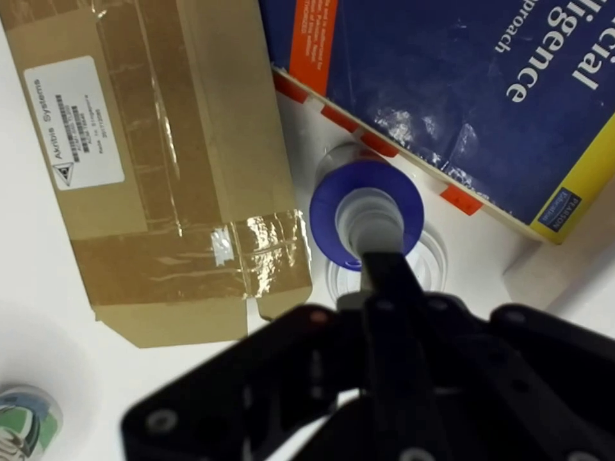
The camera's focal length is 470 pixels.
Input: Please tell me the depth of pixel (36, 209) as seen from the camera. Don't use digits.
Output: Thirty-five centimetres
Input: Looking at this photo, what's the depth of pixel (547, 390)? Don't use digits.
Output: Nine centimetres
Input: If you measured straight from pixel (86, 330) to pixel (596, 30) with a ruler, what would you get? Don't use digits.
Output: Forty-one centimetres
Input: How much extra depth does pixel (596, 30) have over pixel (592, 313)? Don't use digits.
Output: Four centimetres
